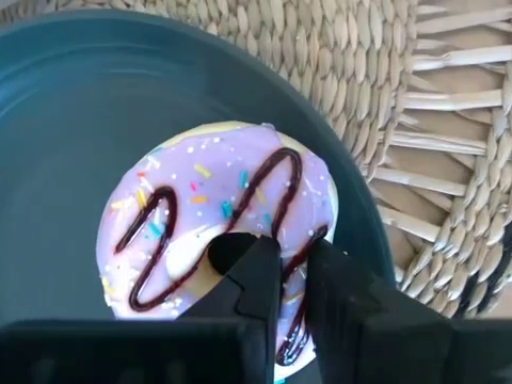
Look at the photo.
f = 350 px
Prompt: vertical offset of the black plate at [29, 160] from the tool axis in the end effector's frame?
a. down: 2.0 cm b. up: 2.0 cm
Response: b

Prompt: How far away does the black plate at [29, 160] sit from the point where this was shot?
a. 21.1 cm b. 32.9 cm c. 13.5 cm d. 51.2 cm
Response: c

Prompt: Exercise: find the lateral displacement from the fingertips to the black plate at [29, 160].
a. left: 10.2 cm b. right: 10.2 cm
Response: a

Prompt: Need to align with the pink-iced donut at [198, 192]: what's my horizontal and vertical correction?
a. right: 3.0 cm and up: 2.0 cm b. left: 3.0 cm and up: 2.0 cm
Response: b

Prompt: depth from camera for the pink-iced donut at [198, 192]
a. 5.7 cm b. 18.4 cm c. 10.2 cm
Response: c

